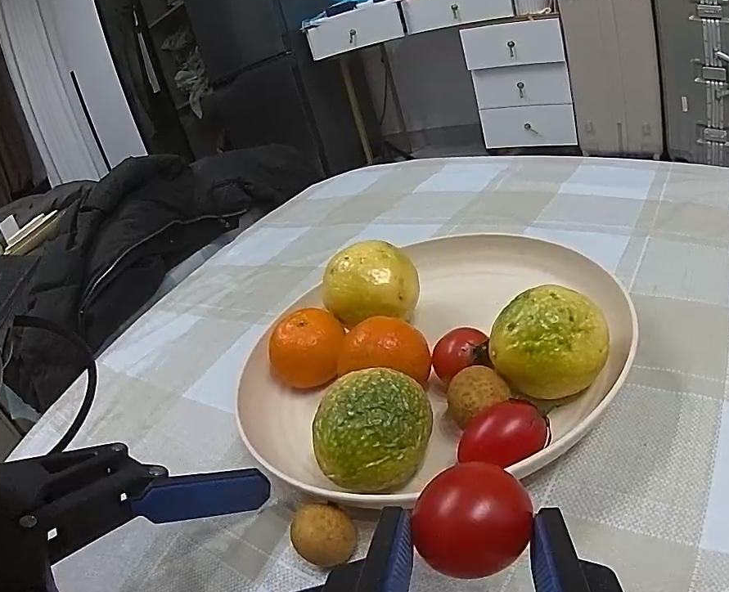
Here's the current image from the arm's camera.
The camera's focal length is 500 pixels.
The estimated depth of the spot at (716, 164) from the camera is 1.154 meters.
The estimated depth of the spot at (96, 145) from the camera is 2.601 meters.
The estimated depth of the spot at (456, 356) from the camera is 0.188 meters.
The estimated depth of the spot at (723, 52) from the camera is 0.969 meters.
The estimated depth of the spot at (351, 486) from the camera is 0.156 meters.
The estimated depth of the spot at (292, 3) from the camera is 1.635 meters.
